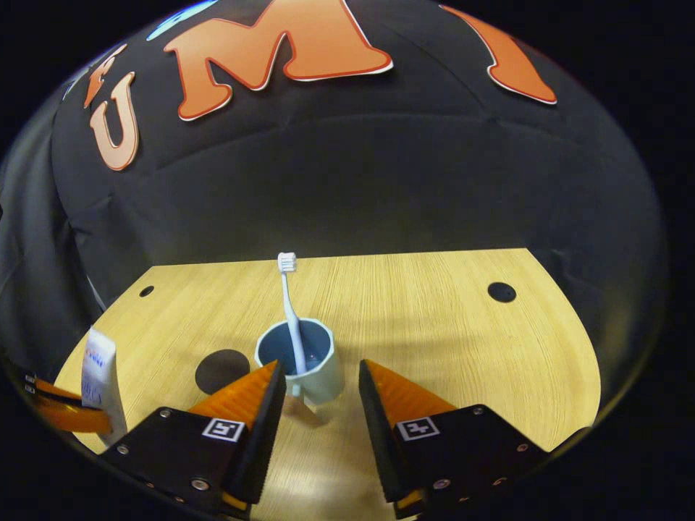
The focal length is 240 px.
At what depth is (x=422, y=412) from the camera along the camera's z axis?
0.263 feet

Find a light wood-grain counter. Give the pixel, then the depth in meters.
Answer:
[432,333], 0.290 meters

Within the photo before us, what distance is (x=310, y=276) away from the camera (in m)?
0.445

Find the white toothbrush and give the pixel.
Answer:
[291,310]

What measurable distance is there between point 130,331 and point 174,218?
330mm

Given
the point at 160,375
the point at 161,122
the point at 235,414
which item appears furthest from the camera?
the point at 161,122

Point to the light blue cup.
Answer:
[312,356]

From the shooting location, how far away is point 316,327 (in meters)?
0.220

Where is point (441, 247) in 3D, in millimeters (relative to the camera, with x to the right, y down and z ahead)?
(192, -31, 442)

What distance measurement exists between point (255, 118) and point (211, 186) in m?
0.185

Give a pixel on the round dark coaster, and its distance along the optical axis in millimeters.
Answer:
(221, 369), 256 millimeters

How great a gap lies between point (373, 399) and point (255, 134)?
41.6cm

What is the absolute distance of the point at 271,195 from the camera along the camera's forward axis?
15.60 inches

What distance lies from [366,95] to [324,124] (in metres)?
0.085

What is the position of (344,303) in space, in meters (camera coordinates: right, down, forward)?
(-0.004, 0.079, 0.367)

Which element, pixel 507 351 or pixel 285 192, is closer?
pixel 507 351

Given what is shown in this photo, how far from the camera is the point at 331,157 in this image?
13.23 inches

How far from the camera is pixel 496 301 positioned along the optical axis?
31.6 cm

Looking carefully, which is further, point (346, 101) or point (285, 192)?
point (285, 192)

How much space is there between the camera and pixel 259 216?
1.416 feet

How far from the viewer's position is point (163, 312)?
0.374 meters
